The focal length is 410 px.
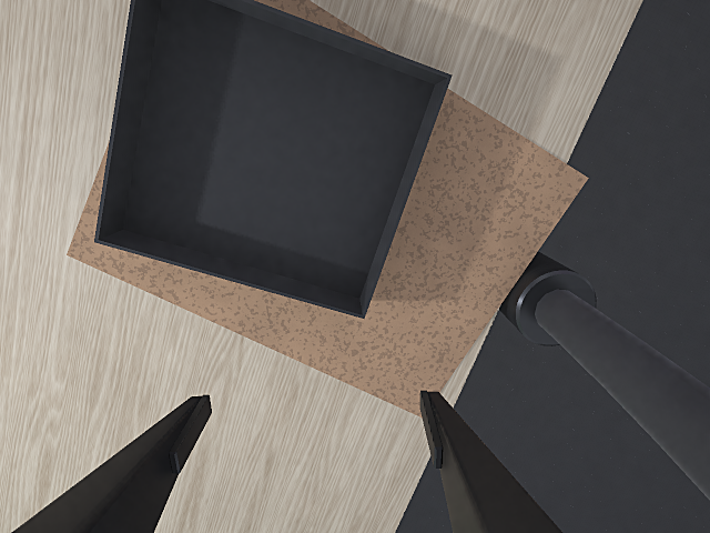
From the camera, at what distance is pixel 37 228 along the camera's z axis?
1.377 feet

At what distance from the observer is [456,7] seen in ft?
1.238

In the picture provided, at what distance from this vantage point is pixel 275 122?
39.5 cm

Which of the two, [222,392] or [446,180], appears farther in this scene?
[222,392]

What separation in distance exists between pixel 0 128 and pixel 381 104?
1.190ft

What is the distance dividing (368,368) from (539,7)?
404mm

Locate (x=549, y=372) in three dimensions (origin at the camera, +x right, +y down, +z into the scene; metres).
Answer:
(0.681, 0.371, 1.439)

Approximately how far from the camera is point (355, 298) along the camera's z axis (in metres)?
0.449

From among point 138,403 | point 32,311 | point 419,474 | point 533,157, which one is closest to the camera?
point 533,157

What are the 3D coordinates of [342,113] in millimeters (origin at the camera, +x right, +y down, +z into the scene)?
(-12, -147, 396)

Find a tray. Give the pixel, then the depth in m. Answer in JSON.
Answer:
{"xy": [263, 149], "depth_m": 0.402}

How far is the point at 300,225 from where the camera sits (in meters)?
0.426

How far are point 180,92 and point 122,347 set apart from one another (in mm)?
282

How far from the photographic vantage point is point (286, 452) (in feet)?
1.688

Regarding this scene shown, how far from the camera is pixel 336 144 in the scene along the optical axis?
1.325ft

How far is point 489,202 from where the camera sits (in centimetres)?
43.0

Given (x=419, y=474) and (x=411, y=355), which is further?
(x=419, y=474)

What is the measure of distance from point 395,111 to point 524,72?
0.425 feet
